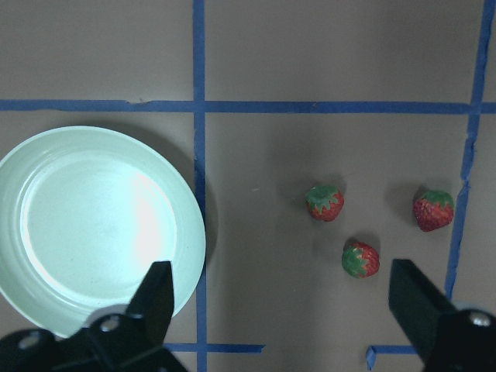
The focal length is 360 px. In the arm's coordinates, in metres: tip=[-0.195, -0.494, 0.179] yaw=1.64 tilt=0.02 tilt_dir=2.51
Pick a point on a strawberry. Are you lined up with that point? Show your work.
Strawberry: pixel (432, 208)
Where the gripper would land: (269, 191)
Offset right in the picture ≈ 0.135 m
Offset up in the picture ≈ -0.011 m
Picture right, in the arm's axes = (cos(yaw), sin(yaw)) = (cos(1.64), sin(1.64)) = (-0.069, 0.998)
Picture up, in the arm's axes = (-sin(yaw), cos(yaw)) = (-0.998, -0.069)
Move = offset right · picture right + offset up · picture up = 0.135 · (-0.069, 0.998) + (-0.011) · (-0.998, -0.069) = (0.002, 0.135) m
Target = tip + move = (-0.195, -0.494) + (0.002, 0.135) = (-0.193, -0.359) m
Distance to move = √(0.002² + 0.135²) = 0.135 m
Lined up (within 0.02 m)? 0.135 ≥ 0.02, so no
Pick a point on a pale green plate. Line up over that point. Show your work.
Pale green plate: pixel (97, 207)
Where the gripper would land: (269, 191)
Offset right in the picture ≈ -0.153 m
Offset up in the picture ≈ -0.010 m
Picture right, in the arm's axes = (cos(yaw), sin(yaw)) = (cos(1.64), sin(1.64)) = (-0.069, 0.998)
Picture up, in the arm's axes = (-sin(yaw), cos(yaw)) = (-0.998, -0.069)
Move = offset right · picture right + offset up · picture up = -0.153 · (-0.069, 0.998) + (-0.010) · (-0.998, -0.069) = (0.021, -0.152) m
Target = tip + move = (-0.195, -0.494) + (0.021, -0.152) = (-0.174, -0.646) m
Distance to move = √(0.021² + (-0.152)²) = 0.153 m
Lined up already (within 0.02 m)? 0.153 ≥ 0.02, so no
